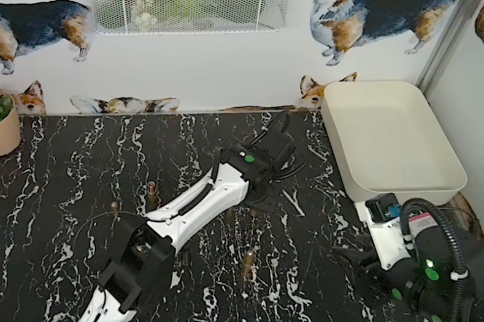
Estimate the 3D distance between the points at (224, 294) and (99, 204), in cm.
35.3
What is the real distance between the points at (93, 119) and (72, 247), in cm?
38.0
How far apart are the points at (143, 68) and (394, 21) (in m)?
0.618
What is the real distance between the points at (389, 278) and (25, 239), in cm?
73.2
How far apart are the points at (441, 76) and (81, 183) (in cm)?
93.5
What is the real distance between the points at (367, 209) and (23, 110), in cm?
96.6
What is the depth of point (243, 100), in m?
1.256
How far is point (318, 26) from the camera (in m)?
1.083
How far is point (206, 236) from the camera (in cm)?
100.2
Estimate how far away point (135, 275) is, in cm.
64.9
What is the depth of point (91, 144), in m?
1.177
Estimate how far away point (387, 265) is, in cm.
59.2
